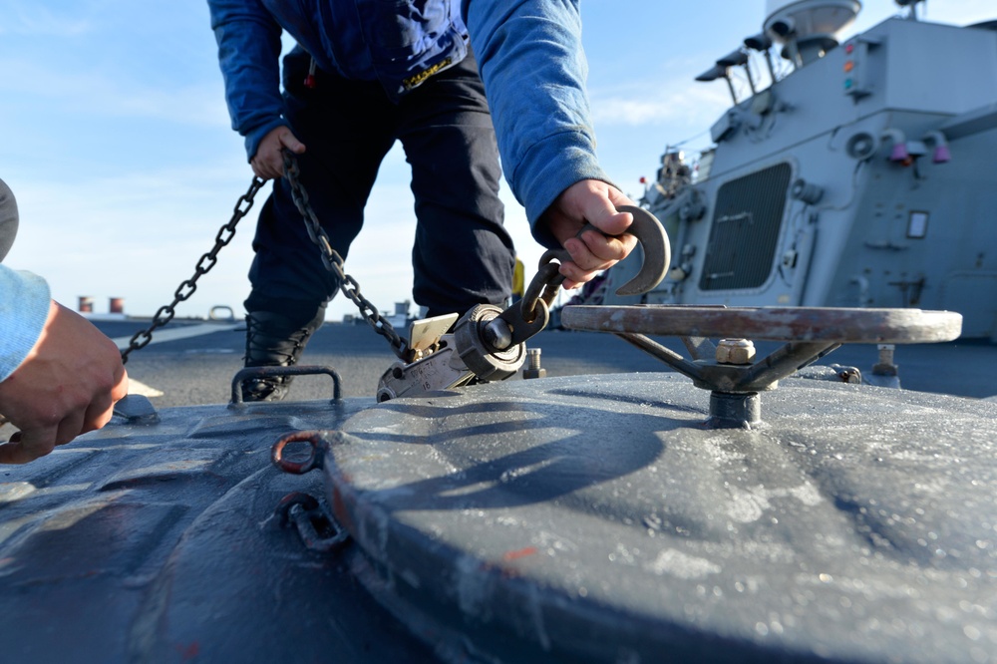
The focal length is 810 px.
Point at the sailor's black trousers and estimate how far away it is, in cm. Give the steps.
Location: (350, 175)
Edge pixels: (258, 221), (498, 166)
Apparent span = √((498 - 258)² + (221 - 166)²) = 246 px
True span ≈ 51.7 cm
Depth = focal length · true span / apparent span = 810 · 51.7 / 246 = 170.2 cm
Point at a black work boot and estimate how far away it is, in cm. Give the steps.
Location: (274, 350)
Edge pixels: (253, 400), (288, 317)
Apparent span = √((288 - 253)² + (400 - 317)²) = 90 px
True span ≈ 20.7 cm
Depth = focal length · true span / apparent span = 810 · 20.7 / 90 = 186.3 cm
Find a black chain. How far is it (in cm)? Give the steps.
Location: (338, 263)
Edge pixels: (284, 152), (404, 361)
Apparent span = √((404 - 284)² + (361 - 152)²) = 241 px
True span ≈ 44.5 cm
Depth = focal length · true span / apparent span = 810 · 44.5 / 241 = 149.6 cm
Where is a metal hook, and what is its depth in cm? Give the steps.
Location: (647, 243)
Edge pixels: (545, 251), (671, 250)
Apparent span = √((671 - 545)² + (251 - 250)²) = 126 px
True span ≈ 15.2 cm
Depth = focal length · true span / apparent span = 810 · 15.2 / 126 = 97.7 cm
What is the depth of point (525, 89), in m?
1.14
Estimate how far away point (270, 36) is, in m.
1.67
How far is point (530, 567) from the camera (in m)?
0.63
